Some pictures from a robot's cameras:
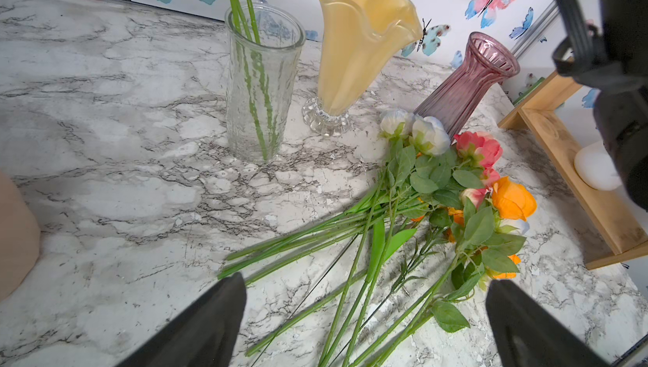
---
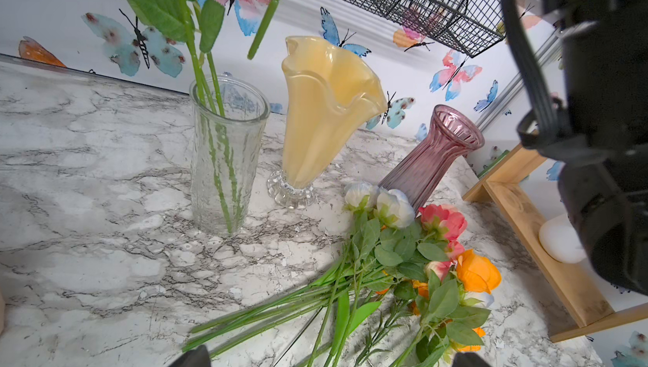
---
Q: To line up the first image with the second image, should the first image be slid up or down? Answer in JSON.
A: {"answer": "down"}
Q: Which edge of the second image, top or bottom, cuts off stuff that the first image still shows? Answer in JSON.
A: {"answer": "bottom"}
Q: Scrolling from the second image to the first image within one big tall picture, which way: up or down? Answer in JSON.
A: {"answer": "down"}
